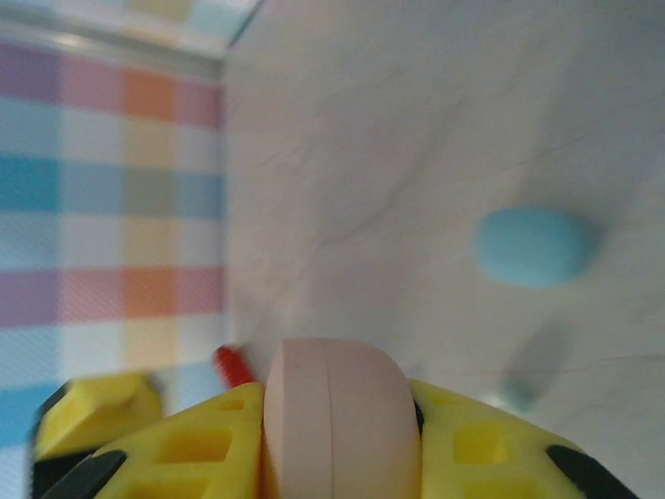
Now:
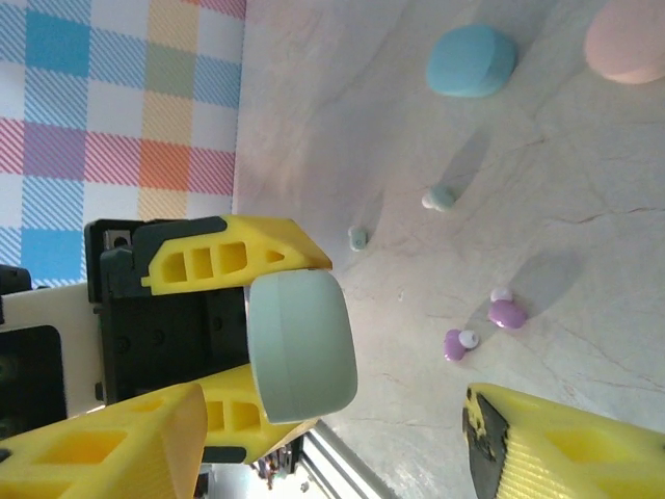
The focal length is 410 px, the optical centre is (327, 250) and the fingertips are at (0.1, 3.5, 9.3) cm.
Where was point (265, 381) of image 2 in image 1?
out of view
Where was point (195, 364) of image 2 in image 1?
out of view
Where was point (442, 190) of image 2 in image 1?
[511, 383]
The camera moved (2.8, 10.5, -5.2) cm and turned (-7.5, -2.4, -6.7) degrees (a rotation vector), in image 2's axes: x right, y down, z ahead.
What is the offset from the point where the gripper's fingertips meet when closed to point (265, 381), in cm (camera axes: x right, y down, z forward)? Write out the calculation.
In image 1: out of view, so can't triangulate
Depth by eye ≈ 10.5 cm
Right of the camera = (x - centre x) * depth / focal length = (265 - 327) * 10.5 / 410 = -1.6 cm
Down from the camera = (y - centre y) * depth / focal length = (381 - 250) * 10.5 / 410 = 3.4 cm
Offset = (right, down, depth) - fingertips = (-1.6, 3.4, 10.5) - (0.1, 3.5, 9.3) = (-1.7, -0.1, 1.2) cm
Would the fingertips close on that exact spot? maybe
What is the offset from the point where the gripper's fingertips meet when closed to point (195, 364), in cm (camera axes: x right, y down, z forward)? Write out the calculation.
In image 1: out of view, so can't triangulate
Depth by eye ≈ 18.7 cm
Right of the camera = (x - centre x) * depth / focal length = (195 - 327) * 18.7 / 410 = -6.0 cm
Down from the camera = (y - centre y) * depth / focal length = (364 - 250) * 18.7 / 410 = 5.2 cm
Offset = (right, down, depth) - fingertips = (-6.0, 5.2, 18.7) - (0.1, 3.5, 9.3) = (-6.1, 1.7, 9.4) cm
Would the fingertips close on that exact spot? no
